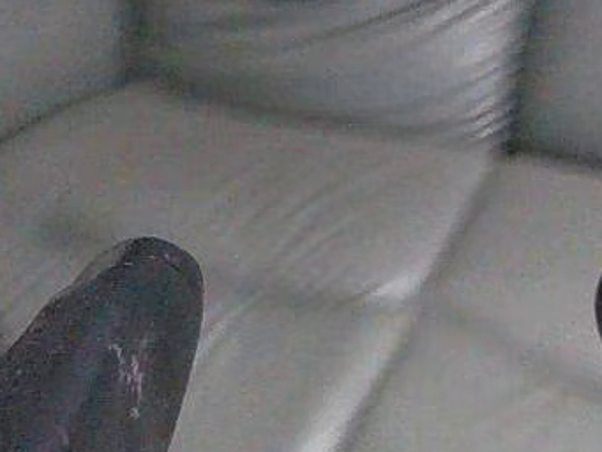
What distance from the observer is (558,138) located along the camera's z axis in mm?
819

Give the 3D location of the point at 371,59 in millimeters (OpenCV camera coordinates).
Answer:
(85, -199, 859)

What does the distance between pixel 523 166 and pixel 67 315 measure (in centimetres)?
78.8

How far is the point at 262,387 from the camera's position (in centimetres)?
55.7

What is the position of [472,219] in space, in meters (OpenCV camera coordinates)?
(0.177, -0.006, 0.733)

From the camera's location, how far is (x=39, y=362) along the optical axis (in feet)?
0.22

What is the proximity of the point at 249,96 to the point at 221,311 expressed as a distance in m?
0.37

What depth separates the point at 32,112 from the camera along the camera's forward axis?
0.93 meters

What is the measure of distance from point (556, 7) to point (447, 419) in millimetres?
534

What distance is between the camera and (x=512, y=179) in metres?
0.80

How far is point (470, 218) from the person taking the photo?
737 millimetres

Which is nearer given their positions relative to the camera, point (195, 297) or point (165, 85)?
point (195, 297)

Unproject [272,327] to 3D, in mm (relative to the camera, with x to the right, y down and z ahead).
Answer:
(-23, 85, 608)

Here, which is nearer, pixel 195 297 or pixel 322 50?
pixel 195 297

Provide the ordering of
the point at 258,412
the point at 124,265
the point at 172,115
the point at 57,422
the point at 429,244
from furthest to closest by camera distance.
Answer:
1. the point at 172,115
2. the point at 429,244
3. the point at 258,412
4. the point at 124,265
5. the point at 57,422

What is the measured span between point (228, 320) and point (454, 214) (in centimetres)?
26.5

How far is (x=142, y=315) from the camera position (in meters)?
0.08

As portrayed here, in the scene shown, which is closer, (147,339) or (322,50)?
(147,339)

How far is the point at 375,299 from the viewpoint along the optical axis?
63.3 centimetres

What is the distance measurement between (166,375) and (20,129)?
907mm

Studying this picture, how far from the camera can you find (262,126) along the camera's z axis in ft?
2.92

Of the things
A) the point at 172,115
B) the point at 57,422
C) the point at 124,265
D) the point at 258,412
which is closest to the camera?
the point at 57,422

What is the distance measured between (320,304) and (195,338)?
20.97 inches
